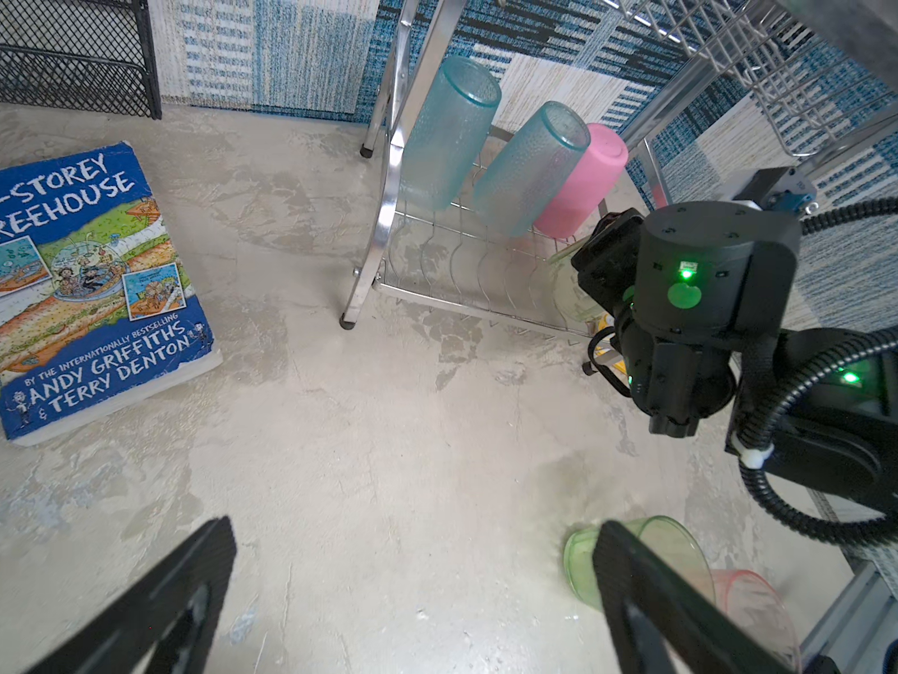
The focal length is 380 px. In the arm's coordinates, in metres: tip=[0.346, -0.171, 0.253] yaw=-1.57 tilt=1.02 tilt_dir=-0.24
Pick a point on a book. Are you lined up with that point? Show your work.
Book: at (92, 328)
Where the gripper would land, going straight down: (299, 549)
Gap right in the picture ≈ -0.165 m
Gap up in the picture ≈ 0.131 m
Picture right, in the arm's axes = (cos(yaw), sin(yaw)) = (cos(-1.57), sin(-1.57)) = (0.001, -1.000)
Picture up, in the arm's axes = (-sin(yaw), cos(yaw)) = (1.000, 0.001)
Move = gap right · picture right + gap up · picture up = -0.165 · (0.001, -1.000) + 0.131 · (1.000, 0.001) = (0.131, 0.165) m
Goal = tip + move = (0.346, -0.171) + (0.131, 0.165) = (0.477, -0.006) m
Length of the move = √(0.131² + 0.165²) = 0.211 m
Lined up (within 0.02 m)? 0.211 ≥ 0.02, so no
